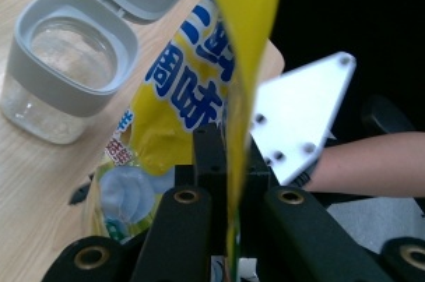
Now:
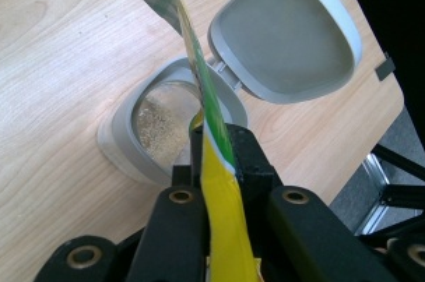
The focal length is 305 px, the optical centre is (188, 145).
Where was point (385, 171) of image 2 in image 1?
hidden
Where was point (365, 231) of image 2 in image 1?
hidden
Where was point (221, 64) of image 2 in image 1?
out of view
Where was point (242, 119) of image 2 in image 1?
[133, 40]
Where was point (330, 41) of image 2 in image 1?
out of view
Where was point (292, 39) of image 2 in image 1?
out of view
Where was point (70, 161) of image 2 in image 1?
out of view
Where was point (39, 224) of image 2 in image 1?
out of view
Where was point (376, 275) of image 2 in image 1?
on the gripper
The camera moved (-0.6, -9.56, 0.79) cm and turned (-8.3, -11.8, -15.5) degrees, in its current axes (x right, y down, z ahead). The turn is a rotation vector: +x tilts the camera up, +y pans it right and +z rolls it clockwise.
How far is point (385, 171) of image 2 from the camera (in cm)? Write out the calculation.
Same point in image 1: hidden, so can't triangulate
Depth ~ 142.2 cm
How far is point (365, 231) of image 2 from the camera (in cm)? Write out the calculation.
Same point in image 1: hidden, so can't triangulate
Depth ~ 137.1 cm
